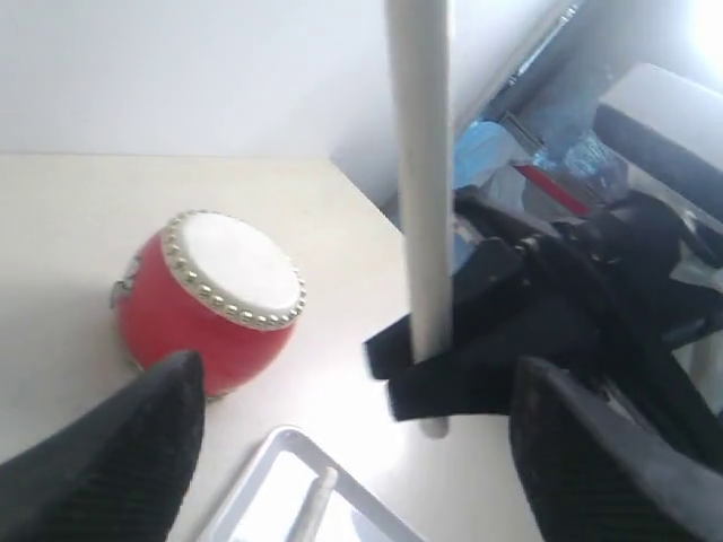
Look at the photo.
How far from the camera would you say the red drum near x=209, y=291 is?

0.391 metres

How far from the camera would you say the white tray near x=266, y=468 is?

0.440 metres

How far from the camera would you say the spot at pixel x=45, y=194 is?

0.518 metres

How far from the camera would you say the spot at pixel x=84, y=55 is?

0.507 metres

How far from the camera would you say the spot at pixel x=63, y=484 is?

0.069 metres

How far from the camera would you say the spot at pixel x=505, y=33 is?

1.244 metres

